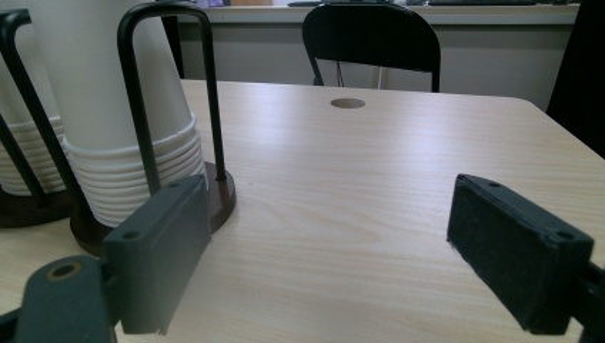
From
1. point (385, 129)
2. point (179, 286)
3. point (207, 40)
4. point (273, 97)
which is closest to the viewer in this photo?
point (179, 286)

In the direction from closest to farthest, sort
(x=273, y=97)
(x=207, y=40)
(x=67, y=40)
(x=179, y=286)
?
(x=179, y=286) < (x=67, y=40) < (x=207, y=40) < (x=273, y=97)

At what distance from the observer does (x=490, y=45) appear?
1.302m

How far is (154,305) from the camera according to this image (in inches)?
2.71

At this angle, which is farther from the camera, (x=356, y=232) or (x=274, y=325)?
(x=356, y=232)

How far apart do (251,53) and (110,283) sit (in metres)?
1.661

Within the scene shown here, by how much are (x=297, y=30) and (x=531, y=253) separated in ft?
5.128

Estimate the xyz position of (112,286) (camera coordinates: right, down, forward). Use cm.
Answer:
(-3.8, 2.3, 6.2)

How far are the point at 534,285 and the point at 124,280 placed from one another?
8.3 centimetres

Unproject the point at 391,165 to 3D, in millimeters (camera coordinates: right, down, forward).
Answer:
(81, -6, 278)

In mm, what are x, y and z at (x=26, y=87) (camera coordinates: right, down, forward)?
(-144, -44, 161)

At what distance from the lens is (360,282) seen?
165 mm

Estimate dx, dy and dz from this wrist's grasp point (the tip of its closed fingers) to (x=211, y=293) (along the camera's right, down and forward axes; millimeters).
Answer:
(-55, 55, 48)

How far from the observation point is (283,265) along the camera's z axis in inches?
6.95

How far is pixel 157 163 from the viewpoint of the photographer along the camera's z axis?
17.5 centimetres

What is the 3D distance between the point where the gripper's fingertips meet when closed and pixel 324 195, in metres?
0.125

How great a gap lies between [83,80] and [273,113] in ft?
0.869

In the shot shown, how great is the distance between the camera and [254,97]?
468 mm

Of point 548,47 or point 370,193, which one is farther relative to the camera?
point 548,47

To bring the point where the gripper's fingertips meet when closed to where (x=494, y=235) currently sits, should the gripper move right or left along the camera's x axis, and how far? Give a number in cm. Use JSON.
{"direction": "right", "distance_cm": 3.5}

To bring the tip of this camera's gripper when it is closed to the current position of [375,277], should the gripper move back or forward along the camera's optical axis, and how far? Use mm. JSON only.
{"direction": "forward", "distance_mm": 55}

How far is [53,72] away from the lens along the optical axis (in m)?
0.151

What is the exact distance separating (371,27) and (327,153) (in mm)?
688

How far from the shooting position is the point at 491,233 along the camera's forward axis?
0.234 ft

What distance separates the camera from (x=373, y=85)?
1.506m

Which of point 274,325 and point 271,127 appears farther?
point 271,127

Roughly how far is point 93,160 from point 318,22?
898 millimetres
